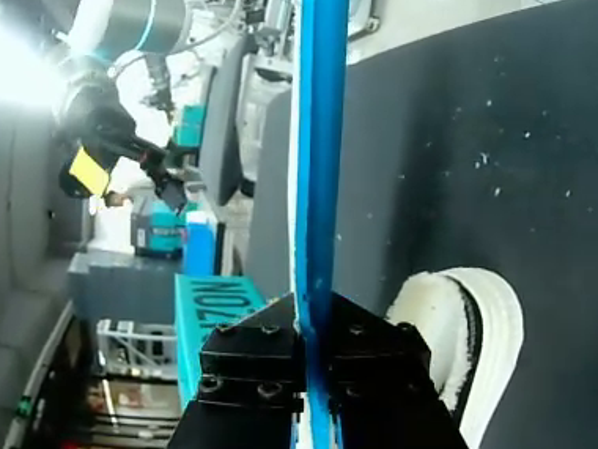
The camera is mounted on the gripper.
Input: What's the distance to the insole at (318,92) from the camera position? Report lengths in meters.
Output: 0.064
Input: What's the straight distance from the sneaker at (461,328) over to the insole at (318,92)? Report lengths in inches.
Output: 5.4
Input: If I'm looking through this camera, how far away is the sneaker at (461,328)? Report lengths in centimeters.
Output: 14.5
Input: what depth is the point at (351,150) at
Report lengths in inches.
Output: 13.7
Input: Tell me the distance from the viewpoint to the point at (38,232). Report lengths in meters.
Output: 3.595
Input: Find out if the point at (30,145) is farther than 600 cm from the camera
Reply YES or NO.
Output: NO
